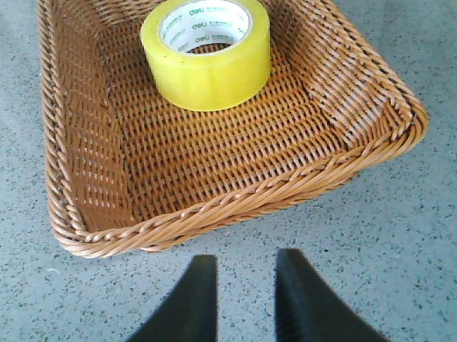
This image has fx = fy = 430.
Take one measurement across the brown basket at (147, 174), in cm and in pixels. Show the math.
Real span ~ 25.5 cm
Edge pixels: (45, 119), (417, 101)
Span in pixels = sqrt((417 - 45)**2 + (119 - 101)**2) = 372 px
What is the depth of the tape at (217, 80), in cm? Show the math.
Real span ~ 10.1 cm
Edge pixels: (149, 63), (268, 36)
Span in pixels = sqrt((268 - 149)**2 + (63 - 36)**2) = 122 px
Depth = focal length * real span / span in pixels = 430 * 10.1 / 122 = 35.6 cm
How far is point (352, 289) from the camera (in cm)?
28.0
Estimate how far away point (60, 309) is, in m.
0.29
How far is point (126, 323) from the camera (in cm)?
27.9
